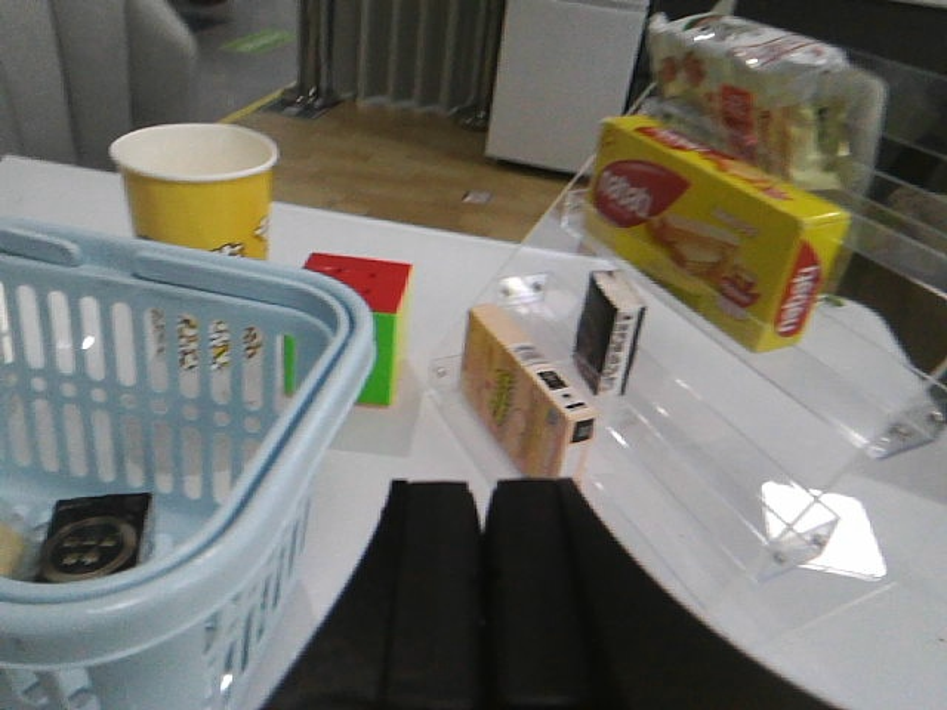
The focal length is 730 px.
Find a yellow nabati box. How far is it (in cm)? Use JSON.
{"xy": [745, 244], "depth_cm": 44.0}
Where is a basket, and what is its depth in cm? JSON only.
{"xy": [193, 377], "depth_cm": 42.7}
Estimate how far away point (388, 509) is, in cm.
10.3
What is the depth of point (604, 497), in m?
0.535
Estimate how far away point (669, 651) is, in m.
0.072
